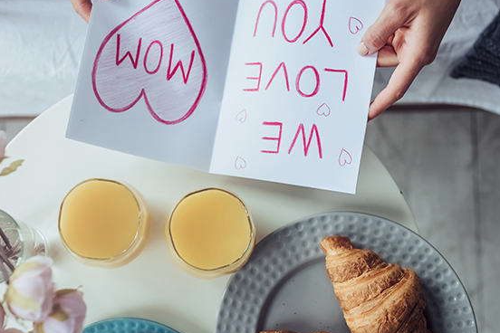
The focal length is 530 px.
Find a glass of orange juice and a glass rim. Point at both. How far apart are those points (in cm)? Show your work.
Glass of orange juice: at (210, 233), depth: about 51.9 cm
Glass rim: at (220, 267), depth: about 48.8 cm
Gap in the image plane: about 2.9 cm
Depth gap = 51.9 - 48.8 = 3.1 cm
Distance = sqrt(gap in the image plane^2 + depth gap^2) = sqrt(2.9^2 + 3.1^2) = 4.2 cm
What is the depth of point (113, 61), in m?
0.533
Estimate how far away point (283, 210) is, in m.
0.562
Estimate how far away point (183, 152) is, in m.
0.543
